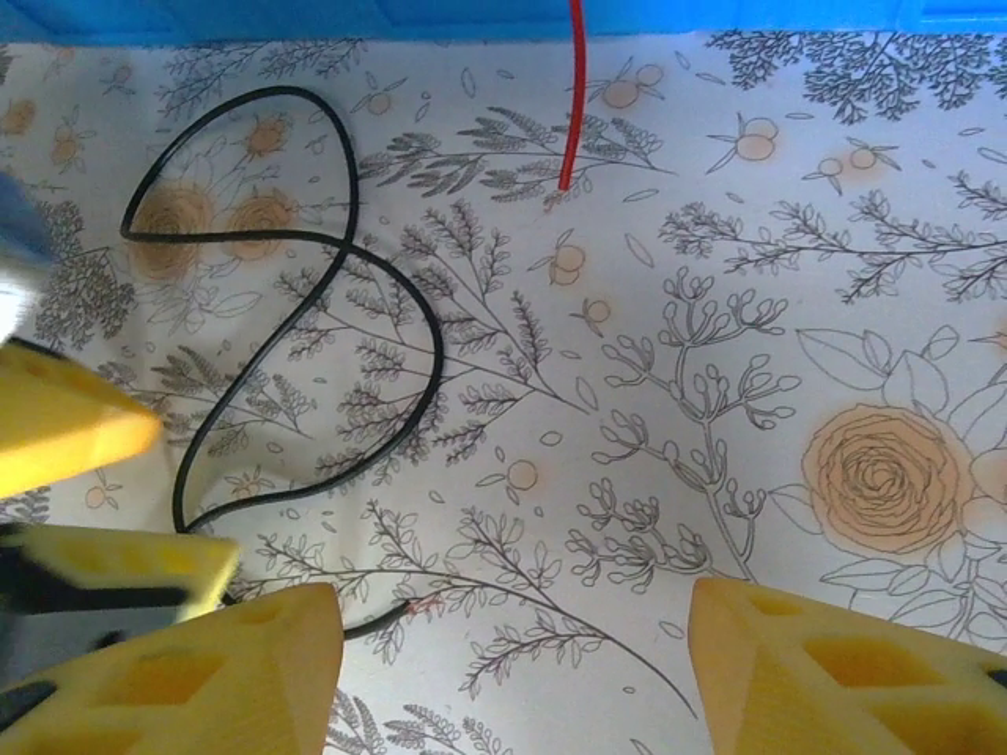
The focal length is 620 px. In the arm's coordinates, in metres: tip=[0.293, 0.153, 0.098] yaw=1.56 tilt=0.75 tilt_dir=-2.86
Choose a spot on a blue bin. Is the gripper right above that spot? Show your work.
Blue bin: at (65, 22)
Spot straight below the gripper: (592, 581)
Offset right in the image ≈ -0.187 m
Offset up in the image ≈ 0.206 m
Image right, in the arm's axes = (cos(yaw), sin(yaw)) = (cos(1.56), sin(1.56)) = (0.011, 1.000)
Image up, in the arm's axes = (-sin(yaw), cos(yaw)) = (-1.000, 0.011)
Move = offset right × image right + offset up × image up = -0.187 × (0.011, 1.000) + 0.206 × (-1.000, 0.011) = (-0.208, -0.185) m
New position = tip + move = (0.293, 0.153) + (-0.208, -0.185) = (0.085, -0.032) m
Length of the move = √((-0.208)² + (-0.185)²) = 0.278 m
Lined up (within 0.02 m)? 0.278 ≥ 0.02, so no
